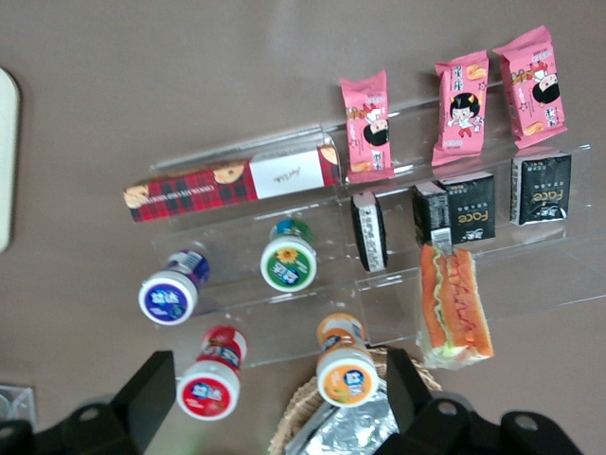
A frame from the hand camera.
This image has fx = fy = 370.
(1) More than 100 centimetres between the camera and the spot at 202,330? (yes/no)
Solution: No.
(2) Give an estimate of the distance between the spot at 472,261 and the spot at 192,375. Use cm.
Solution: 28.1 centimetres.
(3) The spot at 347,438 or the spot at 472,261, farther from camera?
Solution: The spot at 347,438.
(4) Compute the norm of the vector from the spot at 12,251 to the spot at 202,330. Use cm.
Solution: 30.1 centimetres.
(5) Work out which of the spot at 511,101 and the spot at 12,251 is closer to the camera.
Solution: The spot at 511,101.
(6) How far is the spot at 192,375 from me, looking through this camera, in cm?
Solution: 32.6 centimetres.
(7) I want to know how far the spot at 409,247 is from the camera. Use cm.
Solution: 51.0 centimetres.
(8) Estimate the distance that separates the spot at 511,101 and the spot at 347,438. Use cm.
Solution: 52.0 centimetres.
